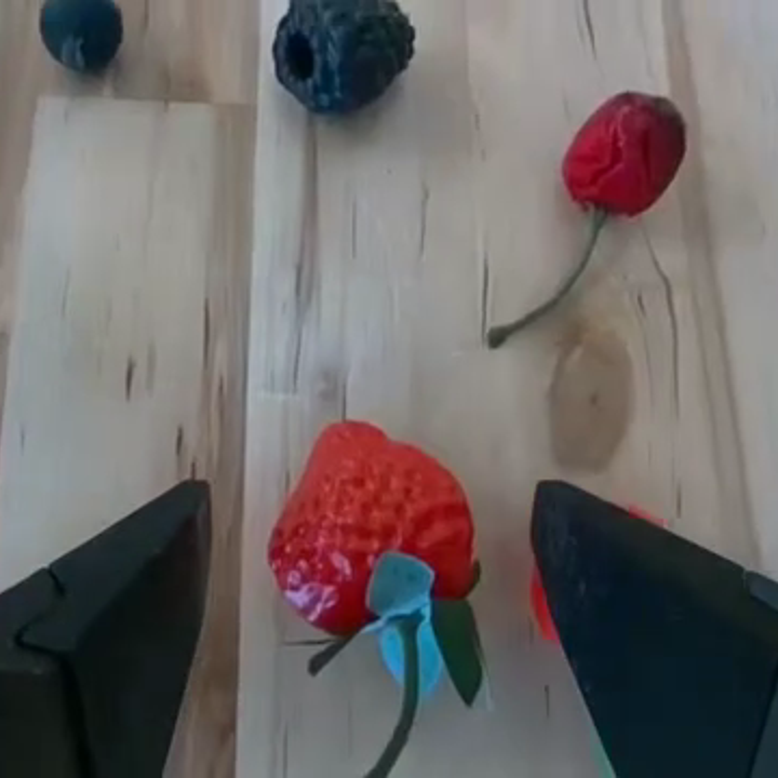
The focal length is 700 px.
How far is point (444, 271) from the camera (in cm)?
13.8
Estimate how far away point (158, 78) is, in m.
0.142
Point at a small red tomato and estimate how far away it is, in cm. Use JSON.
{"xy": [623, 161], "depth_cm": 12.7}
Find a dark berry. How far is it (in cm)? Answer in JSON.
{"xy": [344, 39], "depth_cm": 12.5}
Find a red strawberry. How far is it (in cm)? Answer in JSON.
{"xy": [377, 500], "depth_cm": 10.3}
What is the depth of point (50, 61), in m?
0.141
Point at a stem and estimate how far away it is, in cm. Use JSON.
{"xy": [498, 333], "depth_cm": 13.6}
